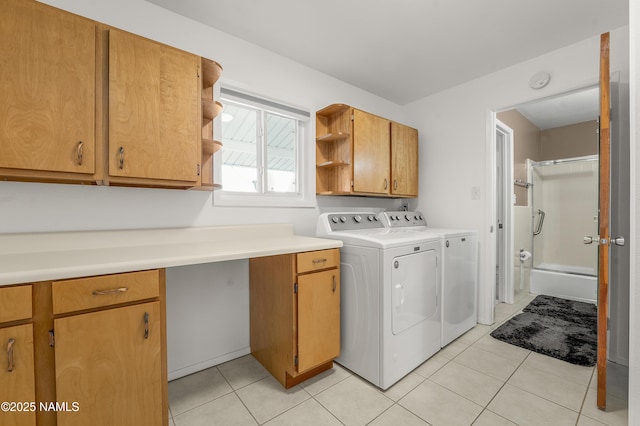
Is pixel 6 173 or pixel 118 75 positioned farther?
pixel 118 75

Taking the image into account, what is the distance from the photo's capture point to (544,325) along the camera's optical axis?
8.84 ft

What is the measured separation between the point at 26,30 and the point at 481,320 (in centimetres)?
383

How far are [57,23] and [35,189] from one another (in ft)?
2.71

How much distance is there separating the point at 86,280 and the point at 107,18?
61.8 inches

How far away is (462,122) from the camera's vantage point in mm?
2965

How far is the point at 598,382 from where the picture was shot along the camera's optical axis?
1.55 meters

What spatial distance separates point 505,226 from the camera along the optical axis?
136 inches

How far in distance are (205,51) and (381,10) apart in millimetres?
1270

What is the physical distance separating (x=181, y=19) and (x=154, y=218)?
138 cm

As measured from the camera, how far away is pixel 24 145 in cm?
121

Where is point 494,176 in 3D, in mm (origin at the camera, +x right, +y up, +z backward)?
(1781, 372, -2807)

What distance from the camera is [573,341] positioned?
235 centimetres

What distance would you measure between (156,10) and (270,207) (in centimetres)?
152

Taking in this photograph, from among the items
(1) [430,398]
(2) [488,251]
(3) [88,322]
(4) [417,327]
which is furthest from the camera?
(2) [488,251]

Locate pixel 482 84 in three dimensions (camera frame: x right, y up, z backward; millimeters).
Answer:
(1656, 1309, -2803)

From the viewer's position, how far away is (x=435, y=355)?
2166 millimetres

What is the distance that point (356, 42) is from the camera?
7.32 feet

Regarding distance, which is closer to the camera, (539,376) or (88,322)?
(88,322)

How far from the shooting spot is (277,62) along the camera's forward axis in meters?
2.37

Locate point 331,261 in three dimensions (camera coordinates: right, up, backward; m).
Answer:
(0.08, -0.33, -1.88)

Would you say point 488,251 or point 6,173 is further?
point 488,251

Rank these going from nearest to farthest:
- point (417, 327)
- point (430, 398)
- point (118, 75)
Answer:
point (118, 75) < point (430, 398) < point (417, 327)
